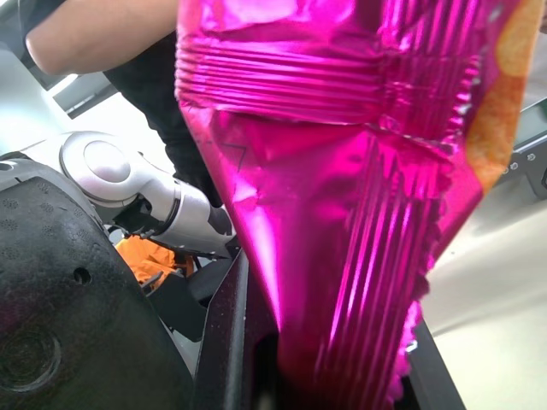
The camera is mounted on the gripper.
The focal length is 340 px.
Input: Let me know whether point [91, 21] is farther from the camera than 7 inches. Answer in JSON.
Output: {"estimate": true}
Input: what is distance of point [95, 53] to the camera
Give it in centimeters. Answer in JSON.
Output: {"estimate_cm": 42.4}
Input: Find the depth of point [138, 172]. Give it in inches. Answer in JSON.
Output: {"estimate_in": 11.0}
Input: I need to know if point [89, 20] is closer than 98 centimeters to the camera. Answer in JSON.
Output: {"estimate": true}
